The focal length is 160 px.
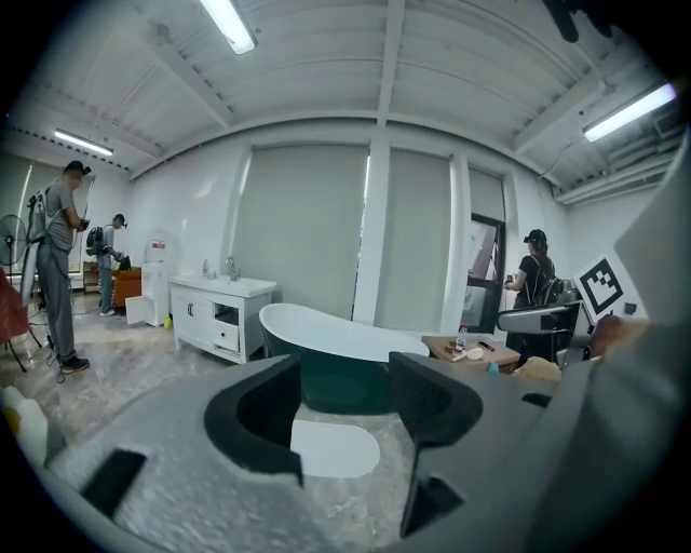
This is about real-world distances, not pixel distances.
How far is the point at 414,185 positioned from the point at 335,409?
2232mm

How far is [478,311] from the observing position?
5.680 ft

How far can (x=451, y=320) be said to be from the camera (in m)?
1.47

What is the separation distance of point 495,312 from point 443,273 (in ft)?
3.47

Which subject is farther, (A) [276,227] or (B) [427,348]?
(A) [276,227]

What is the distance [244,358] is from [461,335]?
65.93 inches

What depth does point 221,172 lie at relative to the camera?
5.265 feet

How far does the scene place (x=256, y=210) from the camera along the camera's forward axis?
173.0 cm

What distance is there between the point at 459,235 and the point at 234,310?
2.34 meters

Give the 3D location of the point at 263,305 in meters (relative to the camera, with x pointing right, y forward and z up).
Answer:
(-0.772, 1.442, -0.285)

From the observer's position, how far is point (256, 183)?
1.72m

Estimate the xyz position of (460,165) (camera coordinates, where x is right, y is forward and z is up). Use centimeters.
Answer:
(128.5, 138.6, 122.3)

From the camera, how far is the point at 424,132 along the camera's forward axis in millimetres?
1401

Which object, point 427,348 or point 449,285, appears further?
point 449,285

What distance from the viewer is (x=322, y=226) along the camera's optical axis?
1.68m

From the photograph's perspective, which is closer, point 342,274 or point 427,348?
point 427,348

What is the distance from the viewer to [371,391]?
902 millimetres
